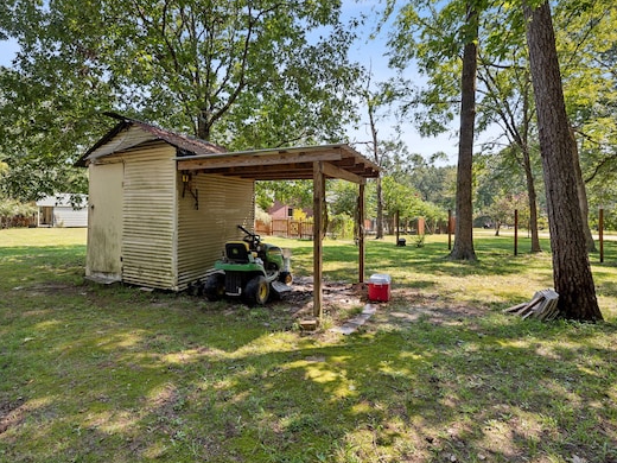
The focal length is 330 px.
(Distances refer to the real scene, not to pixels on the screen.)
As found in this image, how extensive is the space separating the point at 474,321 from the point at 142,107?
33.7 ft

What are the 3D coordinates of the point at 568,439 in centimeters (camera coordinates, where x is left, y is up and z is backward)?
(-169, -136, -235)

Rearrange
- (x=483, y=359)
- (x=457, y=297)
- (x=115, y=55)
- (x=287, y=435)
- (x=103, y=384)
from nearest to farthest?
(x=287, y=435) → (x=103, y=384) → (x=483, y=359) → (x=457, y=297) → (x=115, y=55)

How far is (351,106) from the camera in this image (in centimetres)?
1189

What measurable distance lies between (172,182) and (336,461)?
5.22 m

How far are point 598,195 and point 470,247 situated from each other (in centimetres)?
1550

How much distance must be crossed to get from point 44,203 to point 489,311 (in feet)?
99.7

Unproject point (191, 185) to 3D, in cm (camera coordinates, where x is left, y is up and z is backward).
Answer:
(226, 88, -627)

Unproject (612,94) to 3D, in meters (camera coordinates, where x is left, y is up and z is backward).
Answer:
(-11.00, 5.00, -13.02)

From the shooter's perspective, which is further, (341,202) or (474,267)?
(341,202)

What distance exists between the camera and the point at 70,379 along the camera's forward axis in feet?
9.23

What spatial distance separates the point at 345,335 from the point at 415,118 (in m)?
11.5

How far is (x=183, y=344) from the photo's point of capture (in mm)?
3721

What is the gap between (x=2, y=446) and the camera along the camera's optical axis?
1937 millimetres

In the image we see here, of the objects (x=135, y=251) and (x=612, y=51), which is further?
(x=612, y=51)

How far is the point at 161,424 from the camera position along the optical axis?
2264 mm

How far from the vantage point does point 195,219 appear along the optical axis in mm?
6430

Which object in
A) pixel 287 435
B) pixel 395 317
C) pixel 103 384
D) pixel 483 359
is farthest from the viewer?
pixel 395 317

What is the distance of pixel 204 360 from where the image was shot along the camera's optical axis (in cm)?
334

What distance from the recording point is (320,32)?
34.3ft

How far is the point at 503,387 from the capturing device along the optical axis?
304cm

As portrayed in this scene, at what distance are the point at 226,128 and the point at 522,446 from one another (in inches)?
473

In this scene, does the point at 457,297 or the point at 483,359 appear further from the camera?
the point at 457,297
